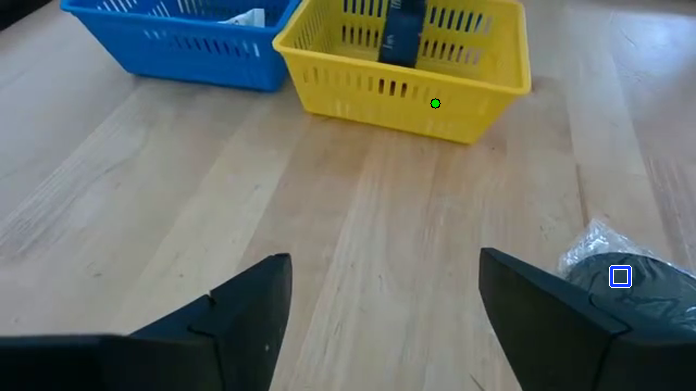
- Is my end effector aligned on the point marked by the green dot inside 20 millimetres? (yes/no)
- no
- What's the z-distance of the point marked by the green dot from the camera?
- 221 millimetres
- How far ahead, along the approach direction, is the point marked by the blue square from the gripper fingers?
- 62 millimetres
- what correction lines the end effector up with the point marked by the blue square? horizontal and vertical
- 131 millimetres right and 45 millimetres down
